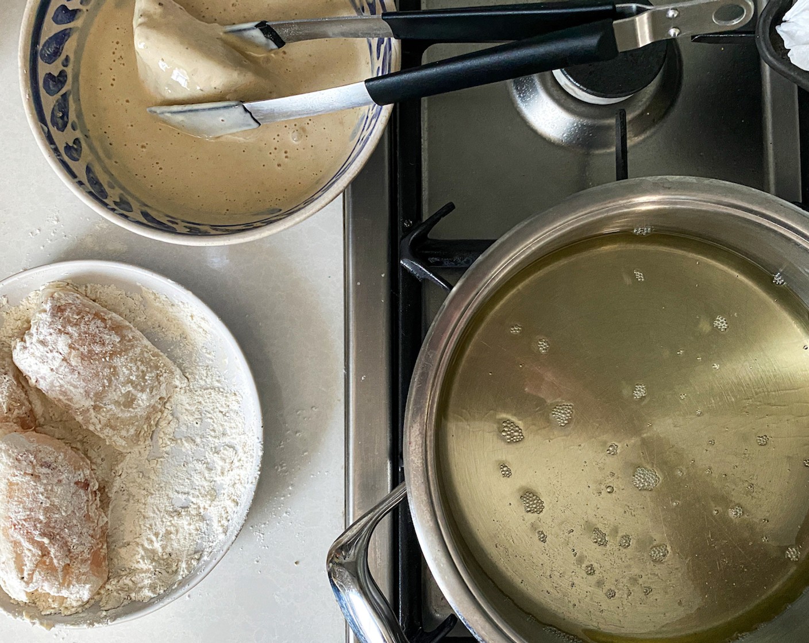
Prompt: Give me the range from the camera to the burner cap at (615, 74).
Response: about 55.2 centimetres

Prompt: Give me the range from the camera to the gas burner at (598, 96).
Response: about 55.9 centimetres

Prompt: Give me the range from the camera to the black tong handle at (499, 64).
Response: about 48.2 centimetres

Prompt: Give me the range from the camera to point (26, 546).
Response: about 58.2 centimetres

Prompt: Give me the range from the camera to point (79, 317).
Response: about 59.2 centimetres

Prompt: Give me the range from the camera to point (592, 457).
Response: about 55.6 centimetres

